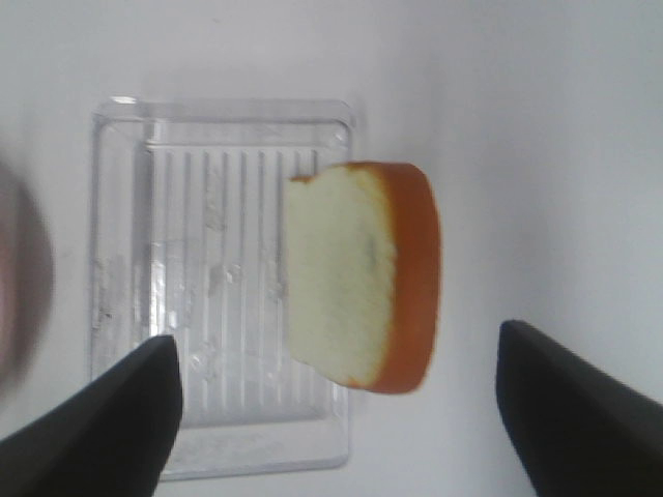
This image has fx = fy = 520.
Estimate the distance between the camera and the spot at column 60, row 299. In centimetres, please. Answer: The camera sees the spot at column 60, row 299 at a depth of 30.9 cm.
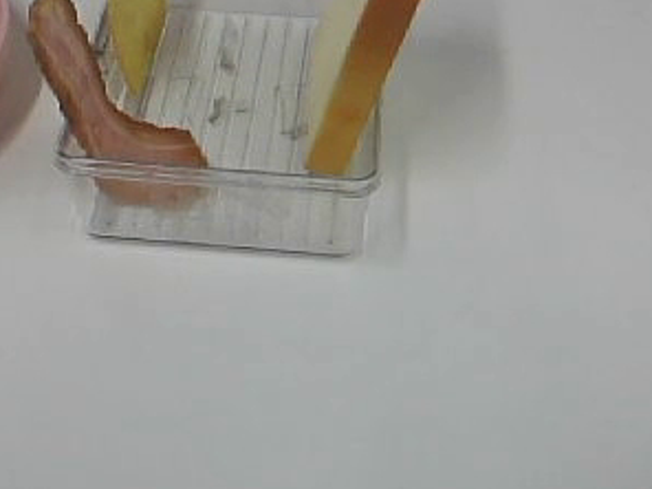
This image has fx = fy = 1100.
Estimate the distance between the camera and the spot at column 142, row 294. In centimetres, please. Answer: The camera sees the spot at column 142, row 294 at a depth of 46.2 cm.
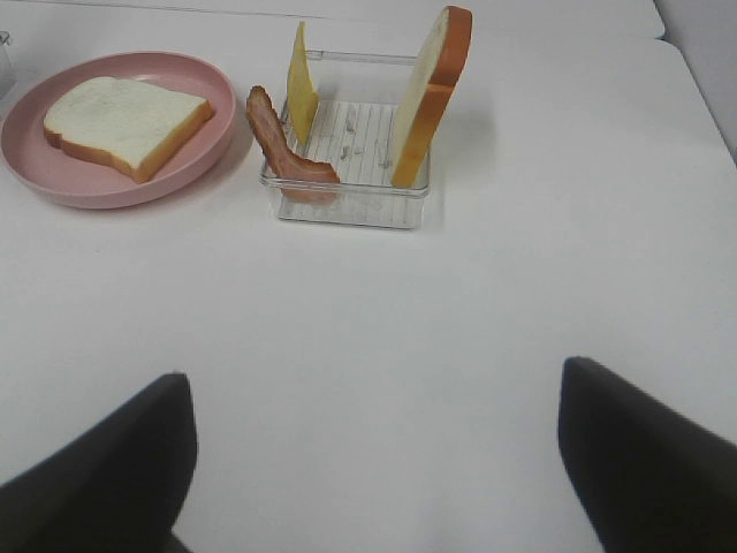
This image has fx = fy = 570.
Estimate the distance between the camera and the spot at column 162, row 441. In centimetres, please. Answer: The camera sees the spot at column 162, row 441 at a depth of 10.2 cm.
